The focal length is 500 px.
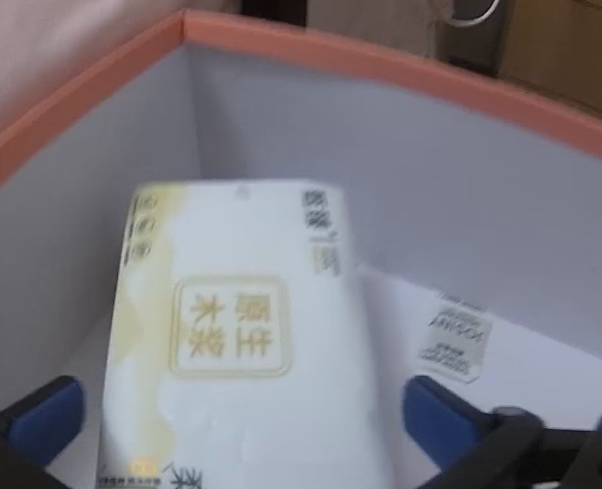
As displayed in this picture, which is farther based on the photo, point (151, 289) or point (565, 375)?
point (565, 375)

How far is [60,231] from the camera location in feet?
0.55

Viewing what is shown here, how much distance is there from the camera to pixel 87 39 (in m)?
0.16

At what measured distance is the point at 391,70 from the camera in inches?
7.05

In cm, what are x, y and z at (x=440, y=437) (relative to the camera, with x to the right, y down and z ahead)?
(3.2, 4.2, 10.5)

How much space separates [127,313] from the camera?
0.16 m

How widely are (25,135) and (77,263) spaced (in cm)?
6.0

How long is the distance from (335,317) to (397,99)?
84mm

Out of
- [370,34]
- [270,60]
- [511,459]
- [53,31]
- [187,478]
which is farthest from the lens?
[370,34]

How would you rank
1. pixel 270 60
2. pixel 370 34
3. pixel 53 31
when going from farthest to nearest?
pixel 370 34
pixel 270 60
pixel 53 31

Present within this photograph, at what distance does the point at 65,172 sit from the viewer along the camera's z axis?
16.1cm

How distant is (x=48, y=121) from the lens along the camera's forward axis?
0.15 m

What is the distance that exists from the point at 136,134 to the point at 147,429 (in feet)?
0.38

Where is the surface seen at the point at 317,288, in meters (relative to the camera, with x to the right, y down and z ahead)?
(0.006, 0.014, 0.167)

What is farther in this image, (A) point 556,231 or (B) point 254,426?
(A) point 556,231

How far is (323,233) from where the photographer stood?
183 millimetres

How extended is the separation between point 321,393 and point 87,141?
0.12 metres

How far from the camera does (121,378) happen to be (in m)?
0.14

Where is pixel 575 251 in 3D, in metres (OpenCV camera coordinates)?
(0.113, 0.002, 0.187)

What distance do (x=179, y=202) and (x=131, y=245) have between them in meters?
0.03

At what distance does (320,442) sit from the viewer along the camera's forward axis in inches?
5.30

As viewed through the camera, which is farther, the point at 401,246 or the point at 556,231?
the point at 401,246

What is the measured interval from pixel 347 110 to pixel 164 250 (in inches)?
3.49
